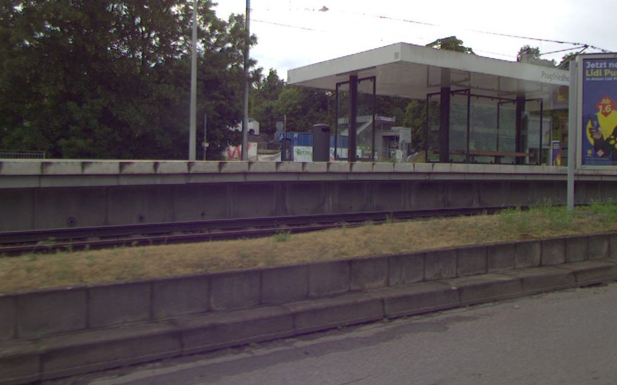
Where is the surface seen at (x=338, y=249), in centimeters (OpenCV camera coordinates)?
(30, 56, 588)

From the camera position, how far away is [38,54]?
94.1 feet

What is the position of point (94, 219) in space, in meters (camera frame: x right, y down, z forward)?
(-3.67, 0.44, 9.50)

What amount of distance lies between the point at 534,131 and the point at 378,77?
697cm

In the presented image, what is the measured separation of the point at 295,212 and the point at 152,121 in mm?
20891

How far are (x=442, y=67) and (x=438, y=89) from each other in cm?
310

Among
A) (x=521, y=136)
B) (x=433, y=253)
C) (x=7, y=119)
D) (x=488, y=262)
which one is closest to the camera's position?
(x=433, y=253)

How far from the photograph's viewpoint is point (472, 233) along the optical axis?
698 cm

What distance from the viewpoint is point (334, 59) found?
1495 centimetres

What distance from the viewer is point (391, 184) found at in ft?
44.1

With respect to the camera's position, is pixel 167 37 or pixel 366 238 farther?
pixel 167 37

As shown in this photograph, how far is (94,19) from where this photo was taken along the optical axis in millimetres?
28700

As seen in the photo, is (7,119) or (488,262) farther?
(7,119)

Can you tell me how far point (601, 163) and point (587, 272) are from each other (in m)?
3.07

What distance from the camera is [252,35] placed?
35388 mm

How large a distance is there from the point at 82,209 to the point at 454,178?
9.24 m

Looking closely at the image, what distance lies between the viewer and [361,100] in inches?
2959

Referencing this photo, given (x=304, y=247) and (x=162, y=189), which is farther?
(x=162, y=189)

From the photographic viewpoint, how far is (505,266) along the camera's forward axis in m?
6.94

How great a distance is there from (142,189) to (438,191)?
7624 mm

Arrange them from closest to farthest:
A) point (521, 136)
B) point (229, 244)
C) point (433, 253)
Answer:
point (229, 244), point (433, 253), point (521, 136)

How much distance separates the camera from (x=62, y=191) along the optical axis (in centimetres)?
919

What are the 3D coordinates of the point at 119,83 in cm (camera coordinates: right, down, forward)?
(-1042, -578, 3018)
